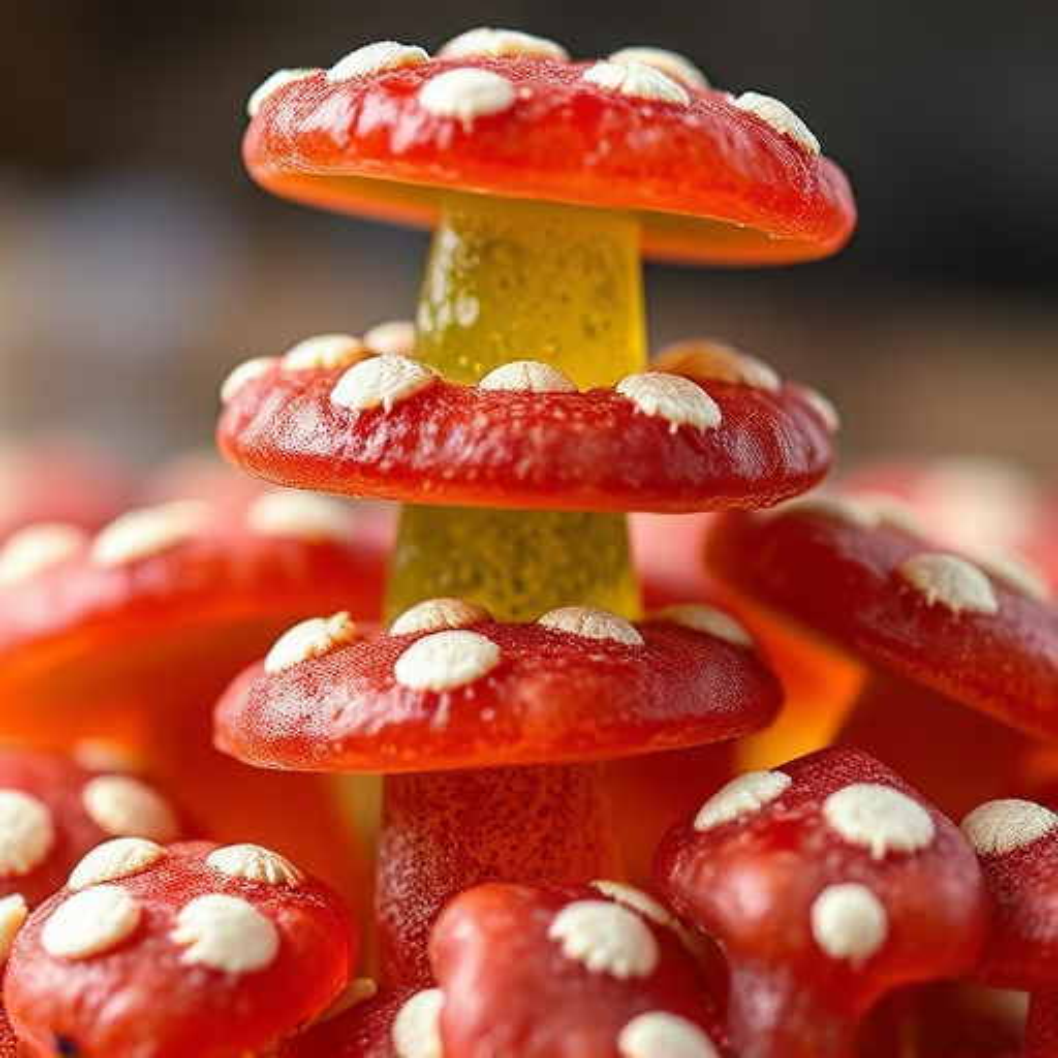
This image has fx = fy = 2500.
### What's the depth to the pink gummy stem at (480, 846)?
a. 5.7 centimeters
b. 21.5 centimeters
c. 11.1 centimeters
c.

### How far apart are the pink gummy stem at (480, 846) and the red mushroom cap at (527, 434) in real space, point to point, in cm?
2.1 centimeters

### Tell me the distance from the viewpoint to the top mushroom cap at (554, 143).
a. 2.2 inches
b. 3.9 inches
b.

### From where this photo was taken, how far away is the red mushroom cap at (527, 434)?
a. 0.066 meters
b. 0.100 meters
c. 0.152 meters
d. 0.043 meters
b.

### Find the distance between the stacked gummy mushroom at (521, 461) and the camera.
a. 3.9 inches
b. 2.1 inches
a.

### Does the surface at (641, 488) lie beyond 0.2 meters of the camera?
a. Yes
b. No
b.

